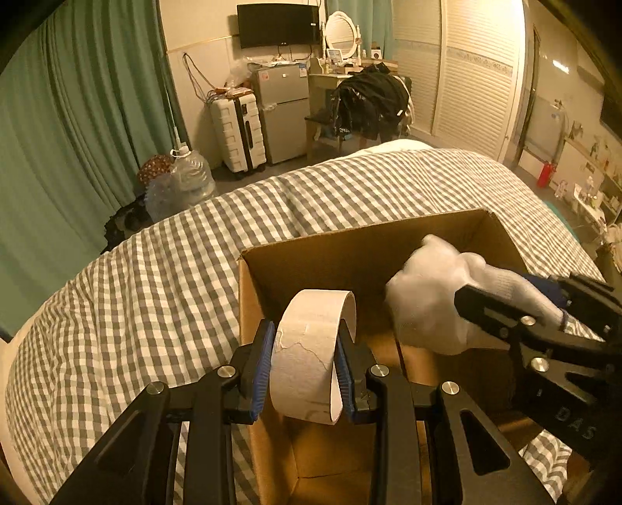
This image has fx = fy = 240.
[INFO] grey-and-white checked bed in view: yes
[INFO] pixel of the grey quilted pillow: grey quilted pillow not visible
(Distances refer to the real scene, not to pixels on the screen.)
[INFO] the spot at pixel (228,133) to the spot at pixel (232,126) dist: 0.056 m
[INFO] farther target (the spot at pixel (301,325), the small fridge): the small fridge
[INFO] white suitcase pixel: (239,131)
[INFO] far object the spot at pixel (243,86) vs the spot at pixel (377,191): the spot at pixel (243,86)
